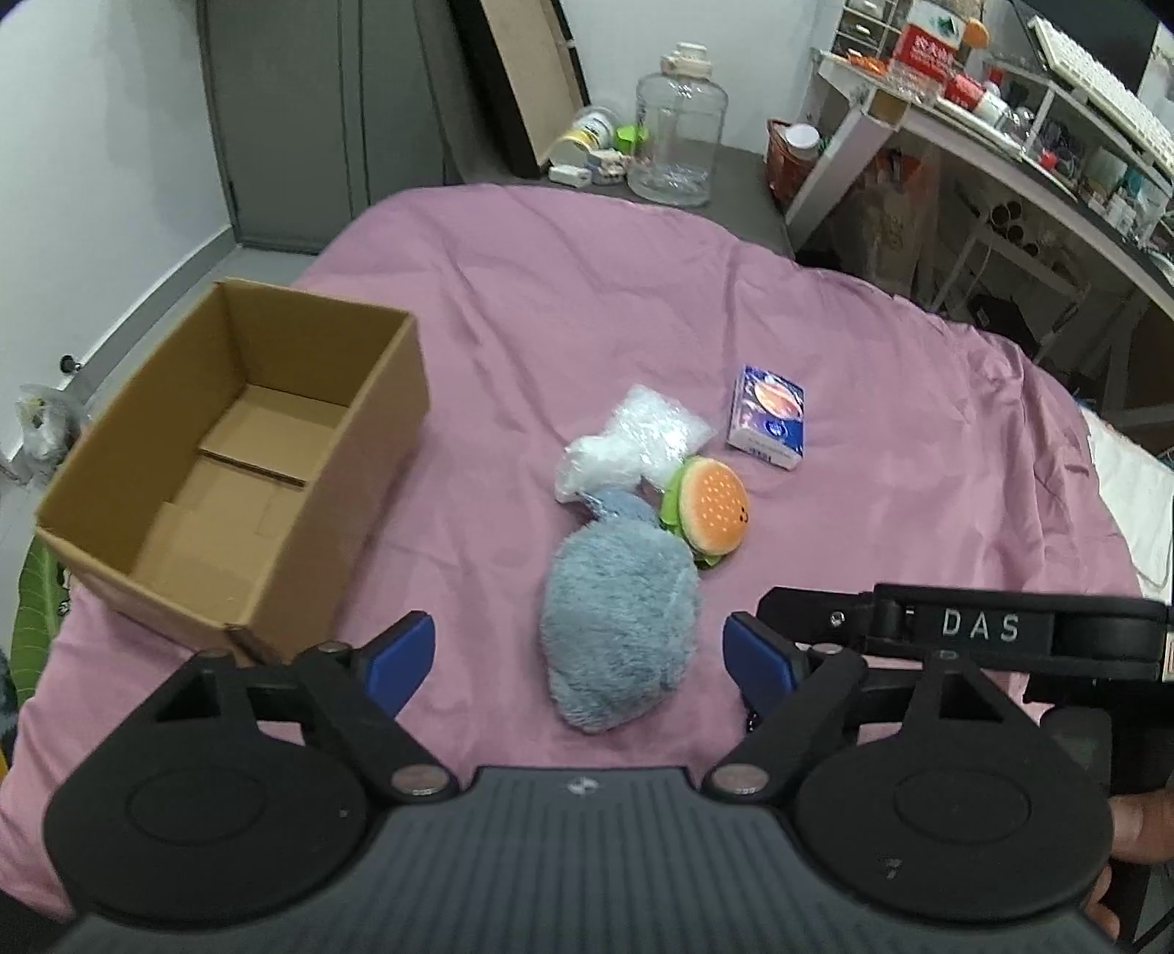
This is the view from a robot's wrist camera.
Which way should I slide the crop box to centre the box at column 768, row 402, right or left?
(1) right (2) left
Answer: (1) right
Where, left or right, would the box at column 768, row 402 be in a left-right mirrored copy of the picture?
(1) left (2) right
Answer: (1) left
